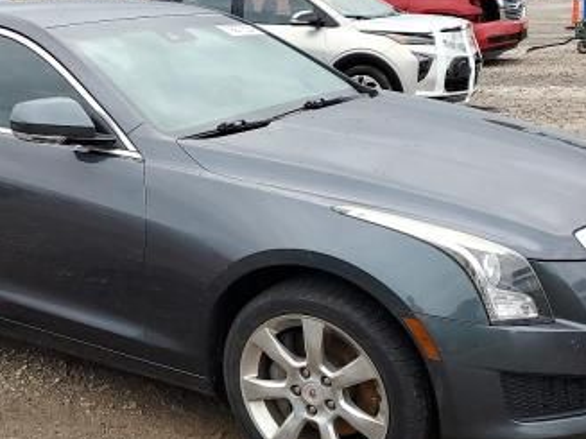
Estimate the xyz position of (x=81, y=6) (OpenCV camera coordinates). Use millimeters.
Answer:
(-977, -987, 4421)

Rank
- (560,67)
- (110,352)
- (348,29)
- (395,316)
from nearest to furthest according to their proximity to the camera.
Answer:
(395,316) → (110,352) → (348,29) → (560,67)

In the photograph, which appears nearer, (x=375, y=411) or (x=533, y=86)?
(x=375, y=411)

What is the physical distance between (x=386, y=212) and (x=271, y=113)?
107cm

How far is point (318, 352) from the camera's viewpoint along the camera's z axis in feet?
10.4

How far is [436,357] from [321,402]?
0.45 m

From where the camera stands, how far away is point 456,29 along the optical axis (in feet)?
36.3

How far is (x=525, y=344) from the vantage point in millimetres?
2917

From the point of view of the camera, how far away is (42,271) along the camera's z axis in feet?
12.2

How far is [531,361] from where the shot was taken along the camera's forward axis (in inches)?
115

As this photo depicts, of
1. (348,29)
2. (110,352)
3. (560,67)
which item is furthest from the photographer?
(560,67)

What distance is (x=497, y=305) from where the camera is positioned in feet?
9.59

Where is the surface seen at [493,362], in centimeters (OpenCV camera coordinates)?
(59, 42, 292)

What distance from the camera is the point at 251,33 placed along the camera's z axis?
15.6 ft

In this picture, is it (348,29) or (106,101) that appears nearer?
(106,101)

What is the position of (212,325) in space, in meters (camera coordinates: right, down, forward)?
(-0.28, 0.37, 3.36)

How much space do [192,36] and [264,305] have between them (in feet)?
5.34

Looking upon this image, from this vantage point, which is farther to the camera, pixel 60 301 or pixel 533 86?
pixel 533 86

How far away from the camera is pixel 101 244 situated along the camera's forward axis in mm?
3529

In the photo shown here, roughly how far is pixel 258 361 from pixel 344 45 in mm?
7876

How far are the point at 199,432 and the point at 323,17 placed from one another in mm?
7995

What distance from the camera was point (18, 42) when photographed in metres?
3.96

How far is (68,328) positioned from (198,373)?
2.00ft
